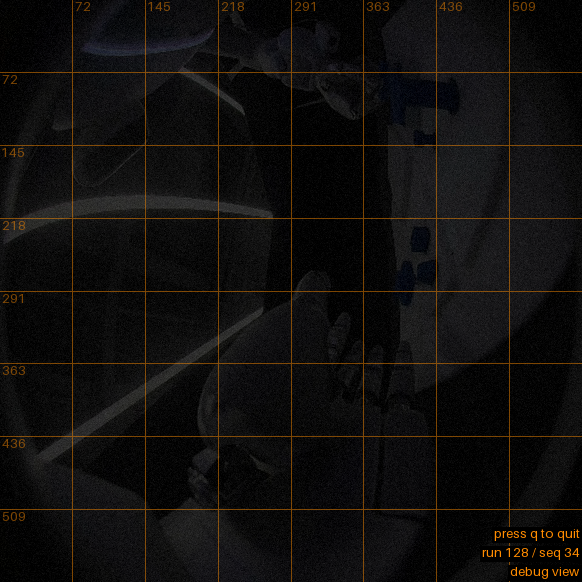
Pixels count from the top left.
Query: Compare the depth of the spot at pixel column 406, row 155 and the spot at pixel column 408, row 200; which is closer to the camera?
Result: the spot at pixel column 406, row 155
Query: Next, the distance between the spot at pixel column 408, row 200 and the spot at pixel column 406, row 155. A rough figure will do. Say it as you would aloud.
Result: fifty-seven millimetres
